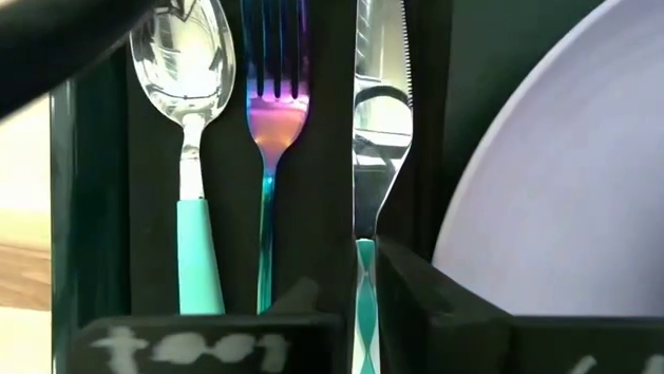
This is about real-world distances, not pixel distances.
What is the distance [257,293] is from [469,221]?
8.2 centimetres

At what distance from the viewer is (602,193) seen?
113mm

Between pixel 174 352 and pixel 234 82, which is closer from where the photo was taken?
pixel 174 352

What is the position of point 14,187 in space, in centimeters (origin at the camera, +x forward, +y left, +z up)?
(14.2, 13.1, 0.0)

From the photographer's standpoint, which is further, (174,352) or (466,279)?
(466,279)

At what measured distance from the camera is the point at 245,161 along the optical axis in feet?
0.423

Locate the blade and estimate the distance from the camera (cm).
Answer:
[379,60], 11.6 cm

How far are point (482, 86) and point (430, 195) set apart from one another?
43 mm

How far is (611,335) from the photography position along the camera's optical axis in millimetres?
36

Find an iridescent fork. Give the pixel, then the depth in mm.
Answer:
(273, 103), 124 mm

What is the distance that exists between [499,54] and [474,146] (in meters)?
0.033

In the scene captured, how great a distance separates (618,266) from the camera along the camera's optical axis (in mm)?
115

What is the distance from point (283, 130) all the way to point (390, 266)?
0.219 feet

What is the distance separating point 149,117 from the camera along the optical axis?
0.420ft

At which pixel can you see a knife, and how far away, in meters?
(377, 114), 0.117 meters

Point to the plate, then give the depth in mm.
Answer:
(556, 187), 113 mm

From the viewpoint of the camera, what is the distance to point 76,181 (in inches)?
4.87

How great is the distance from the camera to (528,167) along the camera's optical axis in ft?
0.365

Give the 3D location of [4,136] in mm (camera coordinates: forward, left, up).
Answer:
(140, 133, 20)

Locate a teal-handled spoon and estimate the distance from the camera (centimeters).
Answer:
[188, 124], 12.7 centimeters

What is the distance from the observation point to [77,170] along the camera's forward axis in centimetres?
12.4
